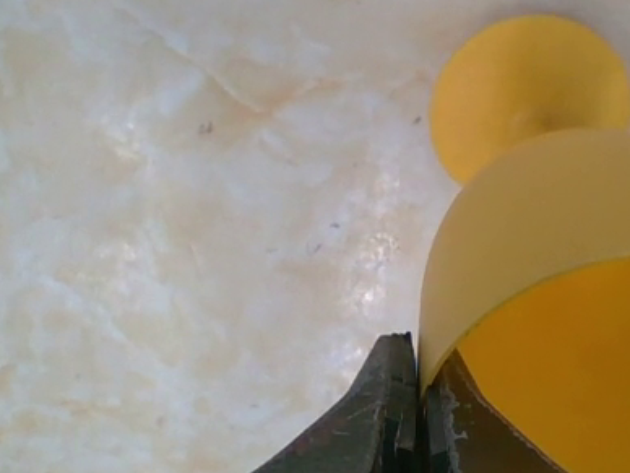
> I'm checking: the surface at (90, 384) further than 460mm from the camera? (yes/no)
no
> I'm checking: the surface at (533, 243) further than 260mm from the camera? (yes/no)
no
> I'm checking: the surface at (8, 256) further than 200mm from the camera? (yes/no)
yes
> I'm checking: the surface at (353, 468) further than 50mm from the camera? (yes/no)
yes
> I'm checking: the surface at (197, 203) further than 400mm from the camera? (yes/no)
no
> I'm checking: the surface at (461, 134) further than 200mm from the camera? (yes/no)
yes
